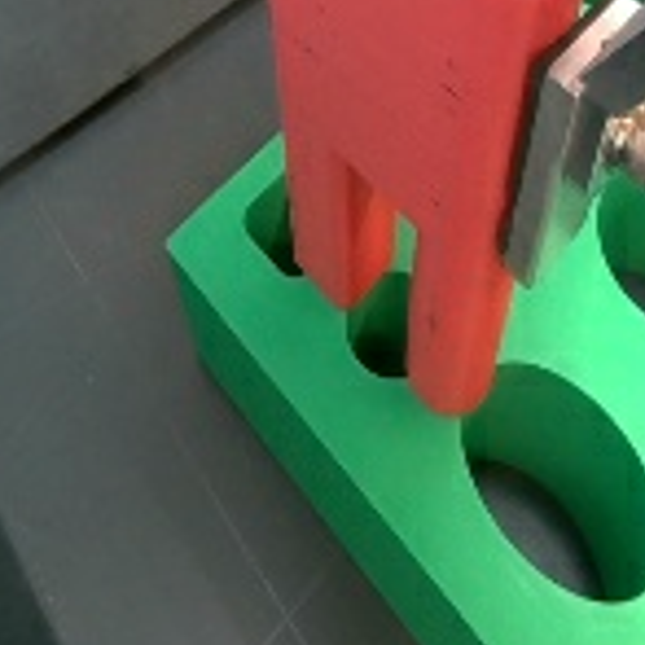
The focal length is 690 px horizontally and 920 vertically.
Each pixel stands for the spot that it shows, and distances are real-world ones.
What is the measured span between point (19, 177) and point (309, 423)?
0.171 m

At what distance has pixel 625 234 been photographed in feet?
0.781

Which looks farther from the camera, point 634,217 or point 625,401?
point 634,217

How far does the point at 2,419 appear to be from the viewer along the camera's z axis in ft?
0.793

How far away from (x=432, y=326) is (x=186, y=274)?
8.0 cm

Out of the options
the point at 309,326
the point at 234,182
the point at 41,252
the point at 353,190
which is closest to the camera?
the point at 353,190

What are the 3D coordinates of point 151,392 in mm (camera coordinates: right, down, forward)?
(-58, 18, 243)

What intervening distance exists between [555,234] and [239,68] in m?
0.214

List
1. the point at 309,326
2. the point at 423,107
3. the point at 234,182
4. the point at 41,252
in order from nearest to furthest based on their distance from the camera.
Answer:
1. the point at 423,107
2. the point at 309,326
3. the point at 234,182
4. the point at 41,252

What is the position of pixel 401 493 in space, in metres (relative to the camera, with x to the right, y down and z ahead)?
(0.020, 0.031, 0.172)

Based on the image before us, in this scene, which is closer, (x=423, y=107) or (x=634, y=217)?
(x=423, y=107)

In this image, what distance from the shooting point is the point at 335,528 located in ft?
0.699

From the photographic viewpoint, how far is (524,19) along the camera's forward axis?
99mm

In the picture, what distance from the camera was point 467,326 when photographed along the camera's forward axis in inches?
5.96

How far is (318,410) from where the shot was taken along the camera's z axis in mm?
182

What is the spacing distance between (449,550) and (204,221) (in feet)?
0.333

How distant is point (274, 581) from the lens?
215mm

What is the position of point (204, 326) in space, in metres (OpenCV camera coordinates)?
(-0.036, 0.001, 0.217)

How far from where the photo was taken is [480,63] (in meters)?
0.106

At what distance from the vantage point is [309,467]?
0.655ft

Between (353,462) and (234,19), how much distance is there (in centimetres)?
20.2

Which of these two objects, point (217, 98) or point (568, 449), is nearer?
point (568, 449)

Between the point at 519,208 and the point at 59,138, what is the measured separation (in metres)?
0.229
